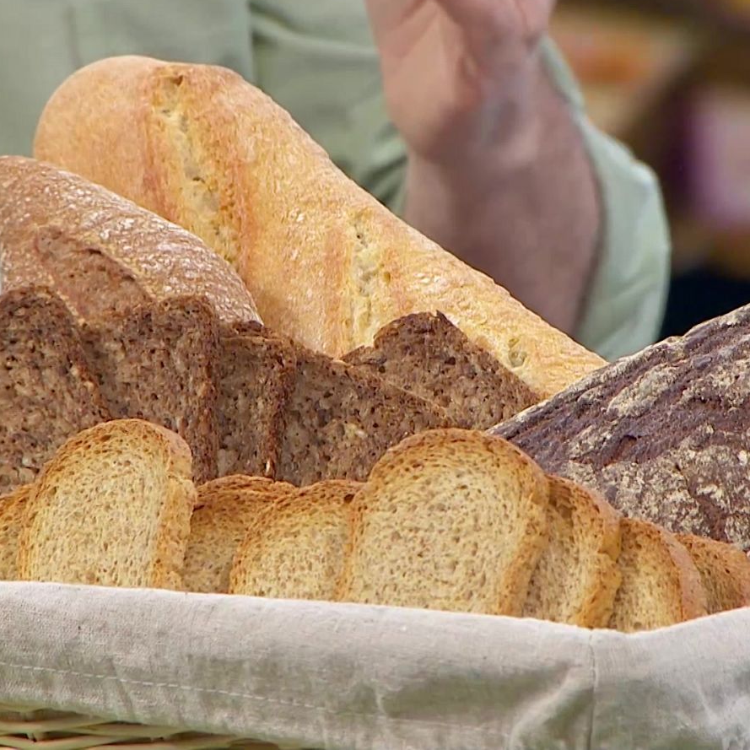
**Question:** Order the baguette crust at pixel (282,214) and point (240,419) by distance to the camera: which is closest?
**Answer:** That's point (240,419).

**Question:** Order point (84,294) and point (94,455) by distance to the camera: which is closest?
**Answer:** That's point (94,455).

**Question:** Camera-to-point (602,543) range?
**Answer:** About 58.9 cm.

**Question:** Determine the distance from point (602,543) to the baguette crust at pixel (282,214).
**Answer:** I get 34.9 cm.

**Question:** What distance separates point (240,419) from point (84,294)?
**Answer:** Best guess: 11.4 cm.

